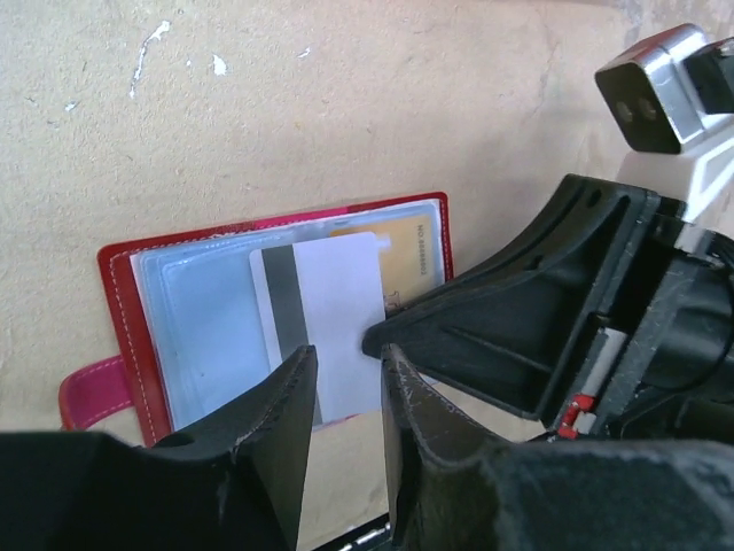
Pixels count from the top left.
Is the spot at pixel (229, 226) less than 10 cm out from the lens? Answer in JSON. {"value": false}
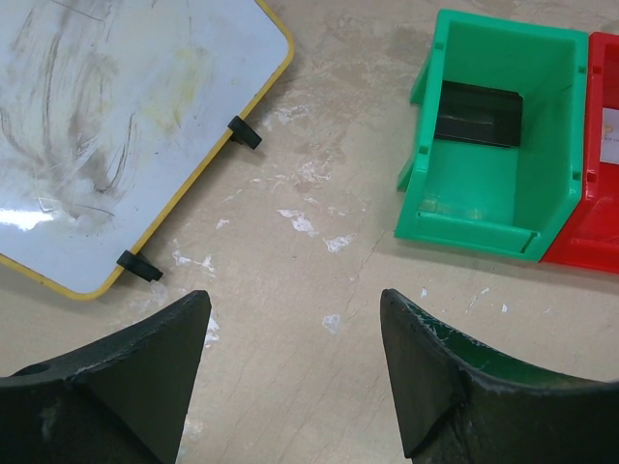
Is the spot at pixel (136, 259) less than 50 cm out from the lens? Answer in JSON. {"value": true}
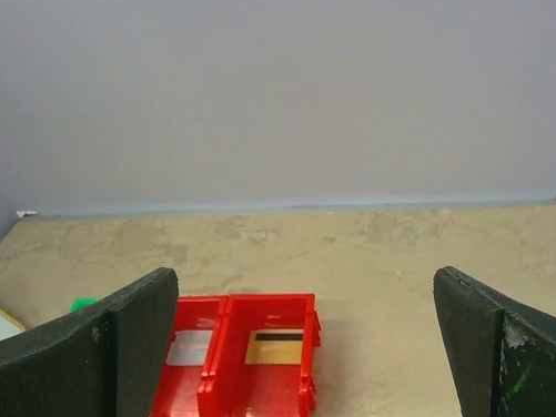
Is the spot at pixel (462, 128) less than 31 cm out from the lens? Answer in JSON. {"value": false}
